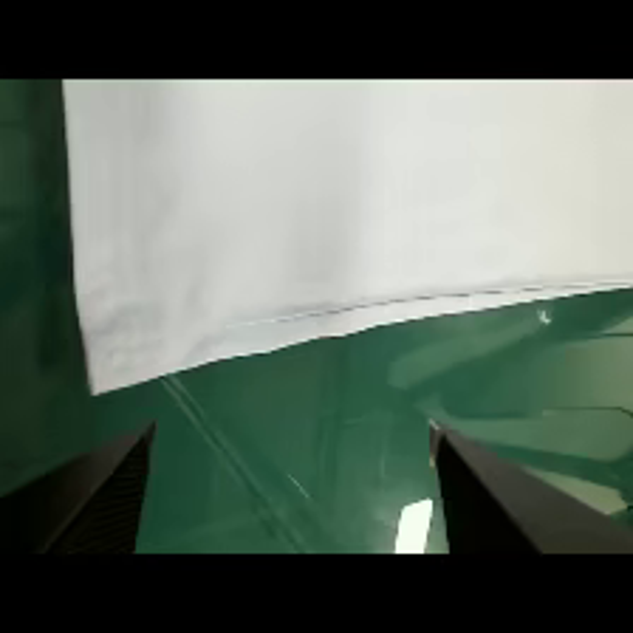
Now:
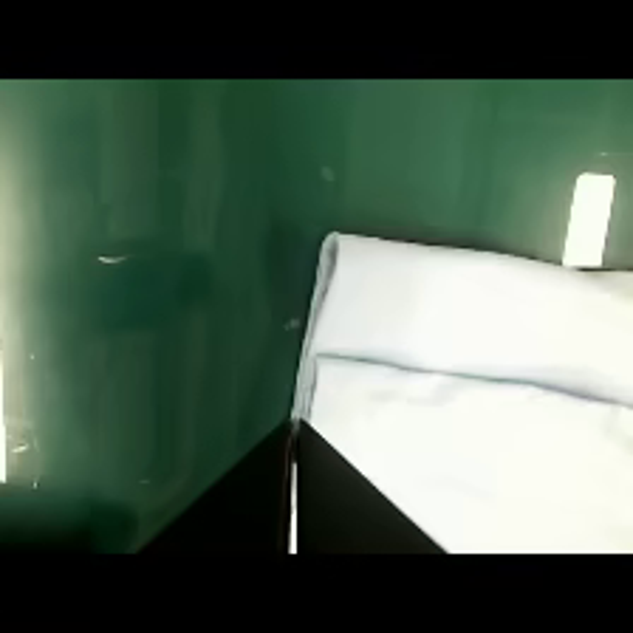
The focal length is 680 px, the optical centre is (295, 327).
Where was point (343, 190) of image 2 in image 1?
out of view
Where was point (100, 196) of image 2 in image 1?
out of view
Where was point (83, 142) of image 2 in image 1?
out of view
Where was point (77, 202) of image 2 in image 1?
out of view
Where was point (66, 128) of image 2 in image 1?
out of view
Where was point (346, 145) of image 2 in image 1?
out of view
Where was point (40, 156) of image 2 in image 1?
out of view
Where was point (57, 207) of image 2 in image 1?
out of view
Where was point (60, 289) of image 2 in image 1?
out of view
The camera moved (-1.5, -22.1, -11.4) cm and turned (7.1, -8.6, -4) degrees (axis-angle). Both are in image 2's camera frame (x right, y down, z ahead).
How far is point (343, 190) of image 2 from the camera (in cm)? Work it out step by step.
Match in image 1: out of view, so can't triangulate
Depth ~ 23.5 cm
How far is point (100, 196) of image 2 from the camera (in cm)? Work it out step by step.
Match in image 1: out of view, so can't triangulate
Depth ~ 21.5 cm
